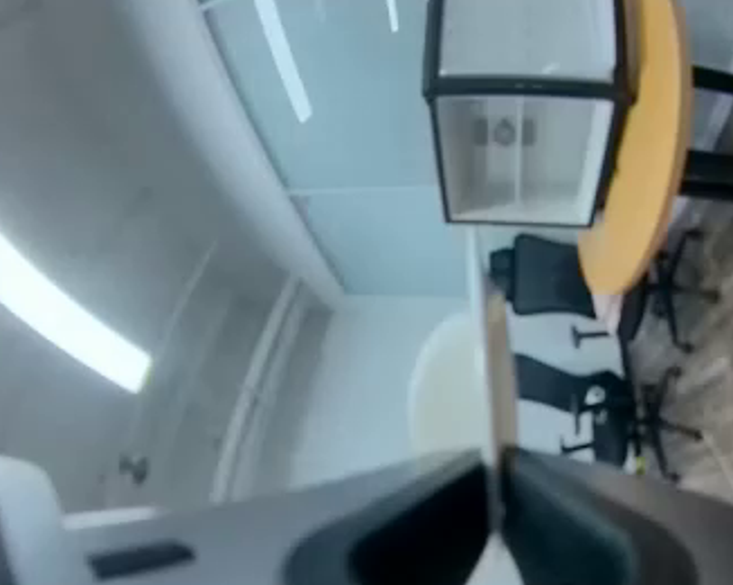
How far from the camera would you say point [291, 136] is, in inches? 69.9 in
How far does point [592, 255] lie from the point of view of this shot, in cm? 86.8 cm
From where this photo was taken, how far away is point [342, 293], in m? 2.917 m
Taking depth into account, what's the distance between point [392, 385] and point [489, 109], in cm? 195.6 cm
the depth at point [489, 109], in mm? 852 mm
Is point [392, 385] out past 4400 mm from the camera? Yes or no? No
